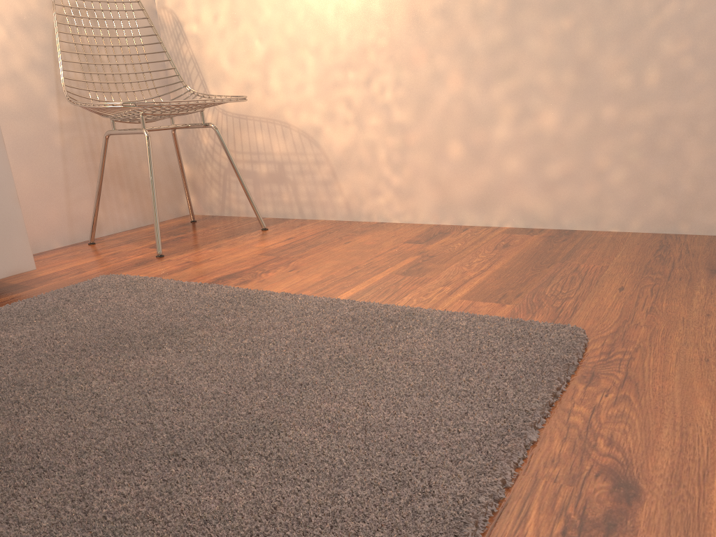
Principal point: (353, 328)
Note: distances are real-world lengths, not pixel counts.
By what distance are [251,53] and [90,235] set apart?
0.91 meters

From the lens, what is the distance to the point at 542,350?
1.01 meters

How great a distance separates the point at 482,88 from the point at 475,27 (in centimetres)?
18

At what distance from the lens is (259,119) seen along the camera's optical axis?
241 cm

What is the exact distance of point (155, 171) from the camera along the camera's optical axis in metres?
2.57

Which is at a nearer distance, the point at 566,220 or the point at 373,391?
the point at 373,391

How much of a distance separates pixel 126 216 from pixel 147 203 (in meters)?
0.12

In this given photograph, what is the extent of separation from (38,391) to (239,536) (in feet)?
1.82

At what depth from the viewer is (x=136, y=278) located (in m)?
1.65

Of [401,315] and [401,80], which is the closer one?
[401,315]

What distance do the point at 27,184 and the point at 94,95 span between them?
1.44 ft

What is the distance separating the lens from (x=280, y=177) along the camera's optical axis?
2447 mm

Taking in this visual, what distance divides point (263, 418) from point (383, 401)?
172mm

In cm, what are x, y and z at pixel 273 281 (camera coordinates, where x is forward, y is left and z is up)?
(161, 21, 12)

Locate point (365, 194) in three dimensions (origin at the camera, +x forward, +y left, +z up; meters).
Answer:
(2.28, -0.04, 0.49)

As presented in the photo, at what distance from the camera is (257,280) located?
1.63 metres

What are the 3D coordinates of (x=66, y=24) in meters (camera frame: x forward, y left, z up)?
(2.07, 0.96, 1.02)

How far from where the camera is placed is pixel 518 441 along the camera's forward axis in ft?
2.48

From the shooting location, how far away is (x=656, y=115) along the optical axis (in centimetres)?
172

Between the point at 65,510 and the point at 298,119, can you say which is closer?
the point at 65,510

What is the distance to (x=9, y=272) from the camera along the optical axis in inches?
64.2

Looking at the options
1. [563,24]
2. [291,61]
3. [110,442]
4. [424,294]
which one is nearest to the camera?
[110,442]

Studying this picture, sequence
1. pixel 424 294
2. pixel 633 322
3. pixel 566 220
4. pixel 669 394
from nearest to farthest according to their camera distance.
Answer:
1. pixel 669 394
2. pixel 633 322
3. pixel 424 294
4. pixel 566 220
